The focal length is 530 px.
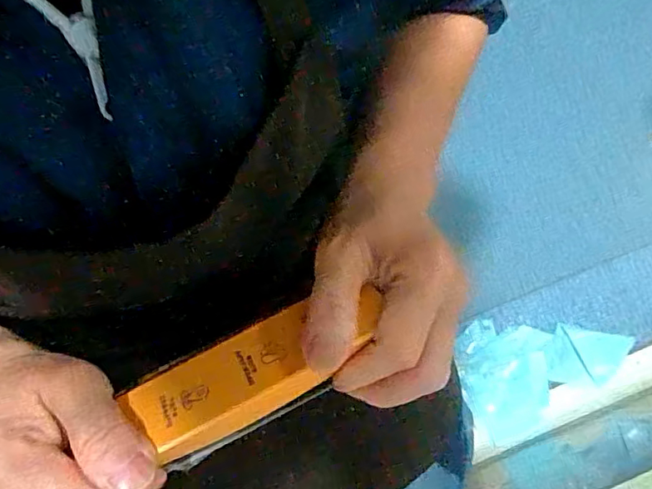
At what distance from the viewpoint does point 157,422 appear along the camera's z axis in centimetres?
21.7

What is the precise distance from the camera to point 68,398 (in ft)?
0.69

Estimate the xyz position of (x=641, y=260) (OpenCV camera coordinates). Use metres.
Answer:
(0.528, 0.029, 0.869)

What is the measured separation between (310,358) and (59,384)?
103 millimetres

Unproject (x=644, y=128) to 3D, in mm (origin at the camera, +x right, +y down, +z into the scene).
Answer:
(566, -203, 934)

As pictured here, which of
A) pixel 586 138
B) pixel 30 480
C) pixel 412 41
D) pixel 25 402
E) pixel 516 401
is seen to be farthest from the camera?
pixel 586 138

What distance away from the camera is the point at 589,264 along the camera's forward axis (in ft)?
2.85

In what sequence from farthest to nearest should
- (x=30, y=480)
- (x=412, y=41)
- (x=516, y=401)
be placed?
(x=516, y=401), (x=412, y=41), (x=30, y=480)

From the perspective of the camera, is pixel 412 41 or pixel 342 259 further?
pixel 412 41

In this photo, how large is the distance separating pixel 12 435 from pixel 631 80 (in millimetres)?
1062

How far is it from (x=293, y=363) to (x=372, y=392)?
40 mm

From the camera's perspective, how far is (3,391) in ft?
0.71

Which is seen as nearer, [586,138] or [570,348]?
[570,348]

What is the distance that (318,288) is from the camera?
0.747ft

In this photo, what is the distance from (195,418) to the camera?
0.21m

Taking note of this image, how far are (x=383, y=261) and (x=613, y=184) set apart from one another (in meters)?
0.82

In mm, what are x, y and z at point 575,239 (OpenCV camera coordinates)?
(422, -7, 882)

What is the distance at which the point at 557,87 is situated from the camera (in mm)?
939

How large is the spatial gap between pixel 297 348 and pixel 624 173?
2.879 feet

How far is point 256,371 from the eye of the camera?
22.6cm

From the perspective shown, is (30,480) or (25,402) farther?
(25,402)

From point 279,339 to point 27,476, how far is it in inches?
4.18

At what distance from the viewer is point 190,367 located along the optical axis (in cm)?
23.7
